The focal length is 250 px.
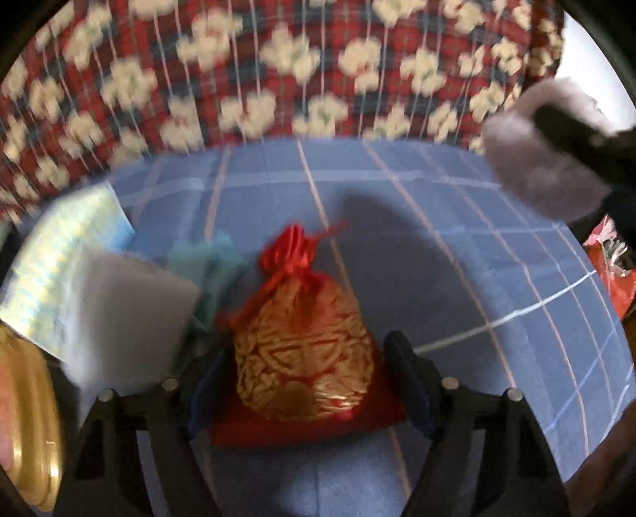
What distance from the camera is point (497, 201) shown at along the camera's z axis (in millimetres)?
245

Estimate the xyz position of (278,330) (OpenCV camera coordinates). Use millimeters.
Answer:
(-13, 23, 92)

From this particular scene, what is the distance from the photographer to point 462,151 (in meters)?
0.34

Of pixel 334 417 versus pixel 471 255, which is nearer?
pixel 334 417

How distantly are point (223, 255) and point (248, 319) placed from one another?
7.7 centimetres

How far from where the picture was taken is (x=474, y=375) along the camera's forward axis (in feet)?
0.38

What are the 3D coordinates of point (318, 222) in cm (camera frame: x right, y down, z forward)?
(0.6, -3.9, 19.1)

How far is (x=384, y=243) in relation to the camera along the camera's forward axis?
180mm

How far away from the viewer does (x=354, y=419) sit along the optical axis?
7.9cm

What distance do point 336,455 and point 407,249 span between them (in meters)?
0.15

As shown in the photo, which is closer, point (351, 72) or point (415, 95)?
point (351, 72)

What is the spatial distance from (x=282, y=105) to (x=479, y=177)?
0.984 ft

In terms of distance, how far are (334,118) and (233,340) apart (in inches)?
12.48

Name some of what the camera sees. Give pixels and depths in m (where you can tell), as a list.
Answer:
- pale patterned box (68, 254)
- plain white block (131, 314)
- blue checked sheet (457, 278): 0.161 m

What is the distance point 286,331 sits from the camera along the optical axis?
3.58 inches

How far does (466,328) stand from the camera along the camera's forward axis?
13.5cm

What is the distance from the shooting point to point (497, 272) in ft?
0.55
